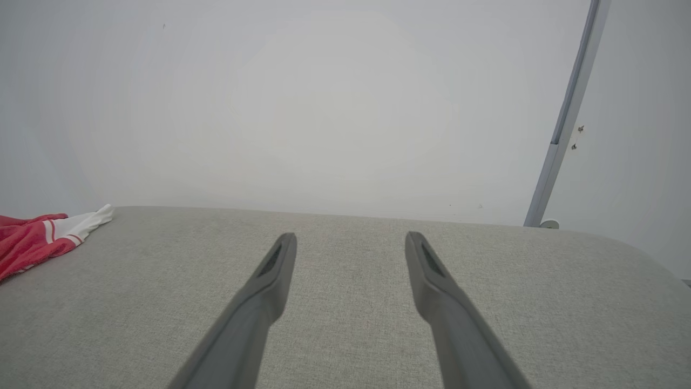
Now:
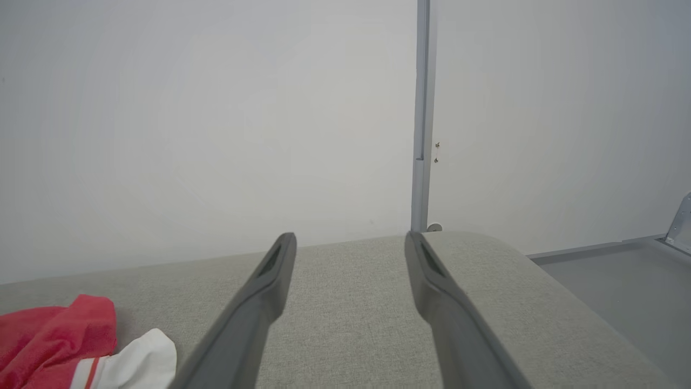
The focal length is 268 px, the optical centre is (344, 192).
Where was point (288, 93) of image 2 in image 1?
[418, 52]
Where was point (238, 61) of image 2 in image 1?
[372, 14]
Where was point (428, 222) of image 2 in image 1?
[544, 217]
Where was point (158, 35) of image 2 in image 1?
out of view
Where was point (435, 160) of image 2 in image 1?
[573, 146]
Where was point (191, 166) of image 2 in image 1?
[308, 122]
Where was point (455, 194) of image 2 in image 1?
[588, 190]
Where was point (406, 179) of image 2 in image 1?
[534, 163]
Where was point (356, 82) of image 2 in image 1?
[499, 43]
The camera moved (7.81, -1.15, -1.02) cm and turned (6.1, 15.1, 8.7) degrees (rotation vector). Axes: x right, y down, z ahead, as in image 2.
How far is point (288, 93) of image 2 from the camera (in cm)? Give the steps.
In image 1: (418, 52)
Lens distortion: small
With the camera's turn undone = (418, 52) rotated by (-6.1, -15.1, -8.7) degrees = (326, 86)
Disparity in x = 326 − 288 = 38 px
Pixels from centre = 326 − 344 = -18 px
Depth = (focal length × move right − pixels from centre × move ahead) ÷ disparity = (268 × 7.81 − (-18) × (-1.02)) ÷ 38 = (2093.08 − 18.36) ÷ 38 = 2074.72 ÷ 38 = 54.6 cm
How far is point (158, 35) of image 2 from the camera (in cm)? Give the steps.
In image 1: out of view, so can't triangulate
Estimated depth ≈ 47.1 cm
